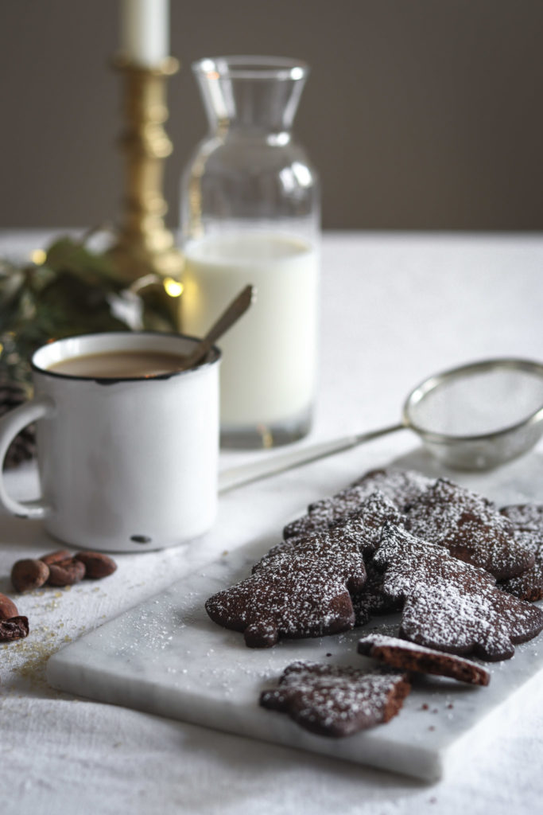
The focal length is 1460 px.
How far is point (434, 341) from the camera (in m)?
0.96
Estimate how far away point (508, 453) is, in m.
0.72
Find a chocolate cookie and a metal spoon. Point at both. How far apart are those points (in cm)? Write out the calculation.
Chocolate cookie: pixel (293, 594), depth ≈ 57.0 cm
Metal spoon: pixel (219, 327), depth ≈ 67.8 cm
Gap across the image ≈ 11.5 cm
Depth gap = 67.8 - 57.0 = 10.8 cm
Straight-line distance = sqrt(gap across the image^2 + depth gap^2) = sqrt(11.5^2 + 10.8^2) = 15.8 cm
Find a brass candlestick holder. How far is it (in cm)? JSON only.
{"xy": [145, 174], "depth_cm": 100.7}
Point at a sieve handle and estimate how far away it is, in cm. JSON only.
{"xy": [294, 459], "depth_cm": 73.0}
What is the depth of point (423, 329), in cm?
98.3
